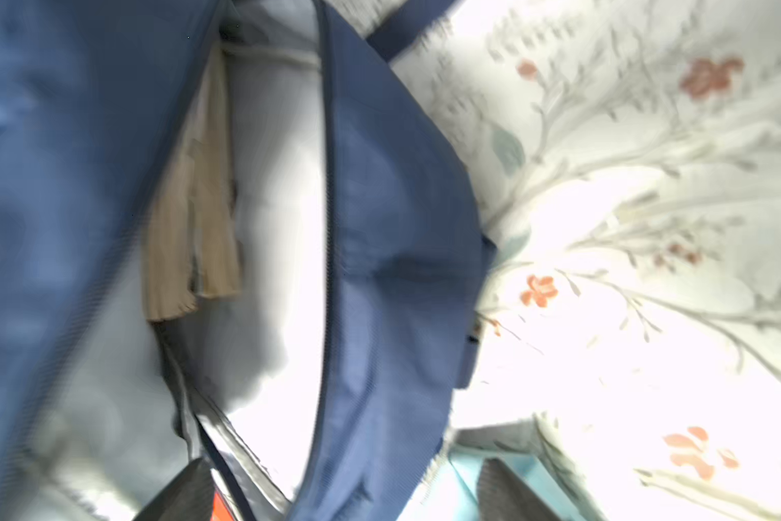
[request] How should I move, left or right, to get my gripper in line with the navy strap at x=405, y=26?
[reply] right
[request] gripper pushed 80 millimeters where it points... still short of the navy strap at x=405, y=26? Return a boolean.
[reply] True
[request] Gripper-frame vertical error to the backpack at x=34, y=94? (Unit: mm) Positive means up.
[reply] 90
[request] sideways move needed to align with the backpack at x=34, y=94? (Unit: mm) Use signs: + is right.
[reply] -102
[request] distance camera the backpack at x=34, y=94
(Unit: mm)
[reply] 108
